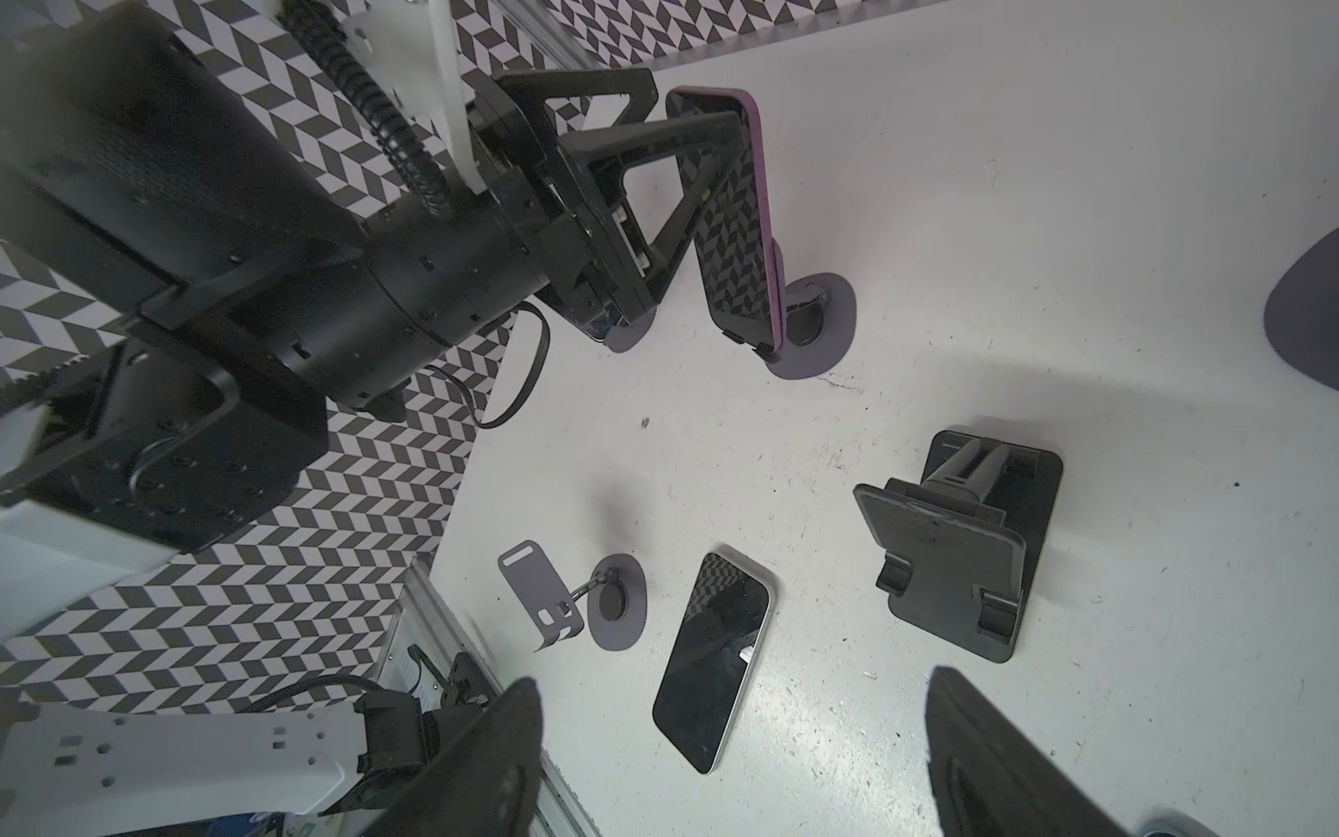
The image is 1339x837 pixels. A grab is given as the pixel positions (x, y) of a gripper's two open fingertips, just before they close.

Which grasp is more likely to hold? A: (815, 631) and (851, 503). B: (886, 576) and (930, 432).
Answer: B

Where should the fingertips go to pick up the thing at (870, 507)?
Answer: [[847, 500], [1061, 573]]

